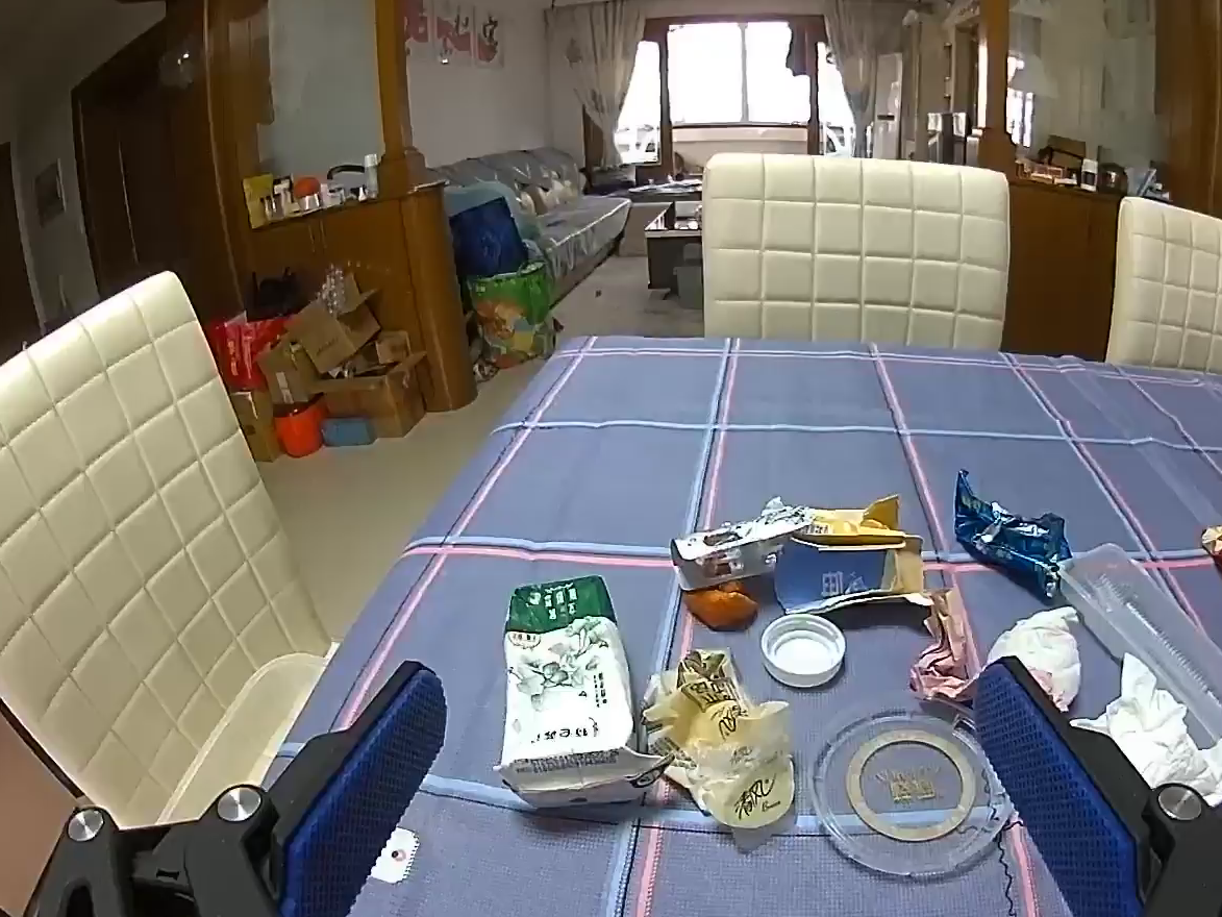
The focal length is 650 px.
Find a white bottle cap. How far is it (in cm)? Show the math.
Location: (802, 649)
Endpoints: (761, 650), (846, 650)
Size in the image = 846 - 761 = 85 px
Actual size ≈ 4.0 cm
Depth = focal length × actual size / size in the image = 650 × 4.0 / 85 = 30.6 cm
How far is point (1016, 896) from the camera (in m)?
0.189
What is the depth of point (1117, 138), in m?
1.940
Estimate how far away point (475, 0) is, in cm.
344.7
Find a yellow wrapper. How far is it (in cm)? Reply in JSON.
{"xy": [722, 733], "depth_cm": 22.7}
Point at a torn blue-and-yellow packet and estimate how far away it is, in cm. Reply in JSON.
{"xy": [842, 571], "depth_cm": 31.5}
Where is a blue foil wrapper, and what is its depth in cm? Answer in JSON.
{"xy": [1008, 535], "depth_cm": 33.1}
